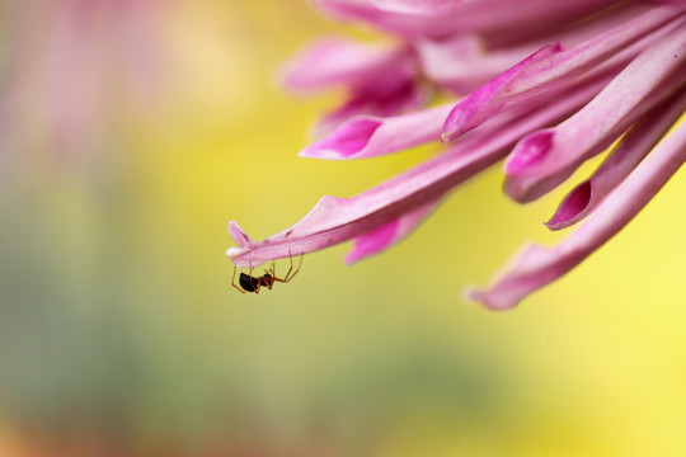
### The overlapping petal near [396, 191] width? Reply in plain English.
The physical width of the overlapping petal near [396, 191] comes out to 3 mm.

